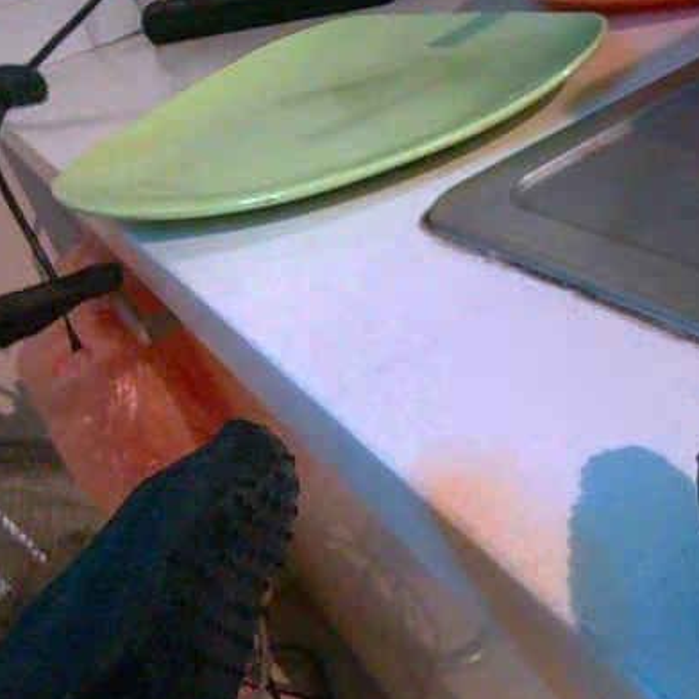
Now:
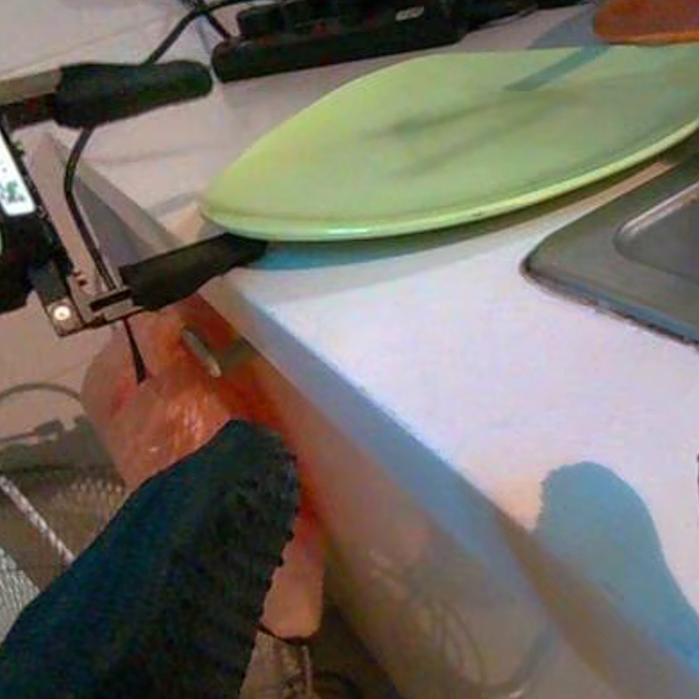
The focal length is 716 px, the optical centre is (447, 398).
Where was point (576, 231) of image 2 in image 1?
[474, 185]
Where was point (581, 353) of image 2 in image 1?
[466, 303]
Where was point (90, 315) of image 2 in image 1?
moved
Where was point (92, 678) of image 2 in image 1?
on the gripper
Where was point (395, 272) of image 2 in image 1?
[300, 230]
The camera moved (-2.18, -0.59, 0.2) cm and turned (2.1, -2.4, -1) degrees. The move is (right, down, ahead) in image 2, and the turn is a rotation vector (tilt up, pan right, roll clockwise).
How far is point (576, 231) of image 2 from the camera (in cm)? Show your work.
In image 1: (474, 185)
Lens distortion: small
Without the rotation = (474, 185) rotated by (-2.1, 2.4, 1) degrees = (507, 214)
Disparity in x = 507 - 576 = -69 px
Pixels from centre = 507 - 447 = 60 px
Depth = (focal length * move right - pixels from centre * move ahead) / disparity = (716 * (-2.18) - 60 * 0.2) / (-69) = (-1560.88 - 12) / (-69) = -1572.88 / (-69) = 22.8 cm
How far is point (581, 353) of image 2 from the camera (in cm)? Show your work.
In image 1: (466, 303)
Lens distortion: small
Without the rotation = (466, 303) rotated by (-2.1, 2.4, 1) degrees = (497, 330)
Disparity in x = 497 - 581 = -84 px
Pixels from centre = 497 - 447 = 50 px
Depth = (focal length * move right - pixels from centre * move ahead) / disparity = (716 * (-2.18) - 50 * 0.2) / (-84) = (-1560.88 - 10) / (-84) = -1570.88 / (-84) = 18.7 cm
